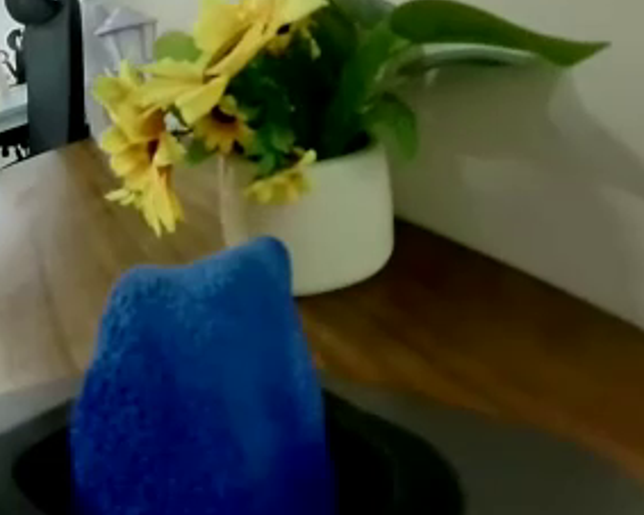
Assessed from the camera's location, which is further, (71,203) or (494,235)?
(71,203)

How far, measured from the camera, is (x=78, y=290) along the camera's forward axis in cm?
19.6

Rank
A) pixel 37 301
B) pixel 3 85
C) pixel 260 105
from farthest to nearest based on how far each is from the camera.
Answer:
pixel 3 85 → pixel 37 301 → pixel 260 105

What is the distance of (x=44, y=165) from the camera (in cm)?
37.9

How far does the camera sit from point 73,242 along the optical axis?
0.782 feet

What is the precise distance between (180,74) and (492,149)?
17.7cm

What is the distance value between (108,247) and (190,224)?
0.069m

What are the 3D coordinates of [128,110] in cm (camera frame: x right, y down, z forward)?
(-7.6, -5.8, 11.4)

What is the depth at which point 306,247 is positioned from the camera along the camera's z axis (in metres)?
0.185

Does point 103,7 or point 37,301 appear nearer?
point 37,301

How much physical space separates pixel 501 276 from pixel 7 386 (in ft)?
0.951

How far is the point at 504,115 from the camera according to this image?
183 mm

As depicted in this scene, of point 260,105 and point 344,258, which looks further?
point 344,258

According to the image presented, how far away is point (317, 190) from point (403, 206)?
0.111 metres

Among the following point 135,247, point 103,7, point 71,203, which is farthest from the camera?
point 103,7

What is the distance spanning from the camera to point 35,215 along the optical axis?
271 mm

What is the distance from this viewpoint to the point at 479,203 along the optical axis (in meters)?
0.220

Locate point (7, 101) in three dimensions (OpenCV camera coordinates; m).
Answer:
(-1.255, -0.611, 0.913)

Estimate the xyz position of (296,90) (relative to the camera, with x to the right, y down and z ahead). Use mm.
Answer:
(-9, -78, 150)

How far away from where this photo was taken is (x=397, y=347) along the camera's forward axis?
0.179 metres

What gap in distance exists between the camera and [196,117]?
101mm

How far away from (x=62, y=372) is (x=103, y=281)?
7.5 centimetres

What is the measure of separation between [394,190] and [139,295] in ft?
0.709
